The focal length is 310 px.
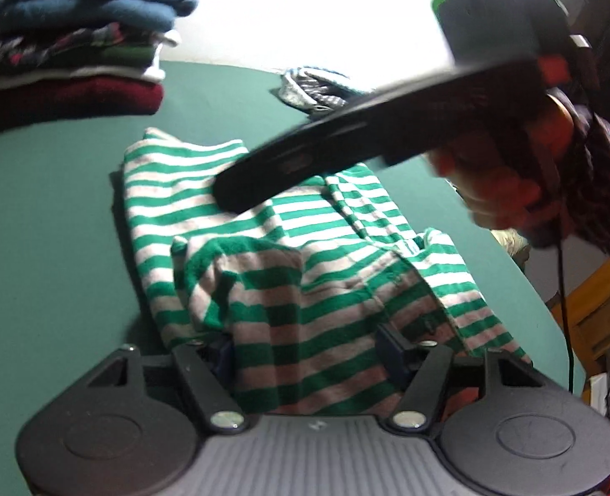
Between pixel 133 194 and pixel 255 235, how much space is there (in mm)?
100

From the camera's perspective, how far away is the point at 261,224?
0.793ft

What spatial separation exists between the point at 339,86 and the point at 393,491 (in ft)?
1.75

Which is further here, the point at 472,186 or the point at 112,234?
the point at 112,234

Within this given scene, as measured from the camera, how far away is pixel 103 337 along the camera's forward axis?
14.8cm

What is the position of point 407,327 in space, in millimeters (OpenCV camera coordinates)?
(58, 45, 166)

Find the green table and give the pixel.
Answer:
(48, 235)

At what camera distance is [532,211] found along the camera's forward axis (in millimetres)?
143

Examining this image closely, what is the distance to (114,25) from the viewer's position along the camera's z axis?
203 mm

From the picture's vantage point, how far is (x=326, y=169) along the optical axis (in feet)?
0.35

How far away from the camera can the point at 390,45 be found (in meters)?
0.63

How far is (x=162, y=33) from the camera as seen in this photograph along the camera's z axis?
253 mm

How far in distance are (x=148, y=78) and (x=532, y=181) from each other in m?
0.37

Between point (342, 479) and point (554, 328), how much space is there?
1.680ft

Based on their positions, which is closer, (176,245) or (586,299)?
(176,245)

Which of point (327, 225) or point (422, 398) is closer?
point (422, 398)

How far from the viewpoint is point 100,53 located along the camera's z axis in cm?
22.1

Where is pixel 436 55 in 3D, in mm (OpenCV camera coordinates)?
(367, -556, 711)
